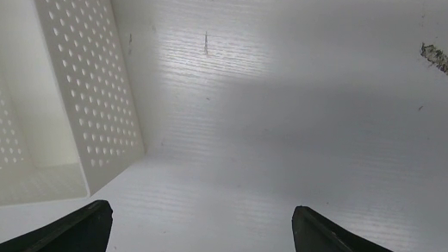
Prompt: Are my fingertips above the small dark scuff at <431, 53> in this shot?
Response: No.

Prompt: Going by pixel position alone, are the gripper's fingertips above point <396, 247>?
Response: Yes.

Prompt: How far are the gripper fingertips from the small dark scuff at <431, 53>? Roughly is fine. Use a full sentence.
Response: The distance from the fingertips to the small dark scuff at <431, 53> is 9 inches.

